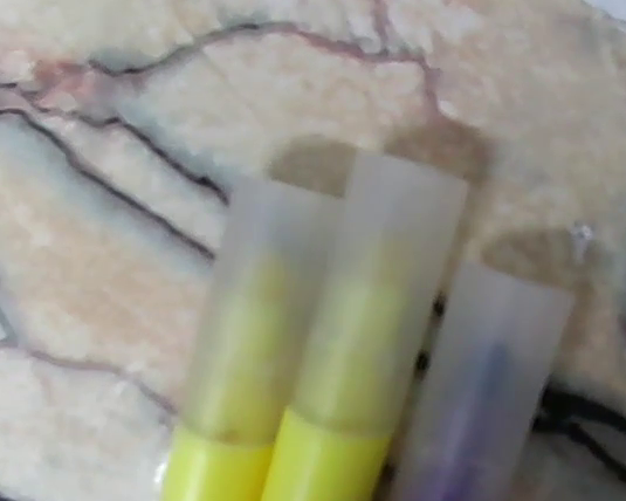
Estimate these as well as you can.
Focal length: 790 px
distance from camera to the spot at pixel (401, 204) (centimetres) ... 9.9
true distance the spot at pixel (295, 119) to the spot at pixel (406, 331) (centimetres) ... 3.6
viewer distance to the spot at pixel (485, 205) (centimetres) ... 10.6
distance from camera to the spot at pixel (125, 499) (centimetres) ... 12.4
the spot at pixel (406, 331) range from camera (centimetres) ... 10.0
the spot at pixel (295, 119) distance from viewpoint (centimetres) ... 11.4
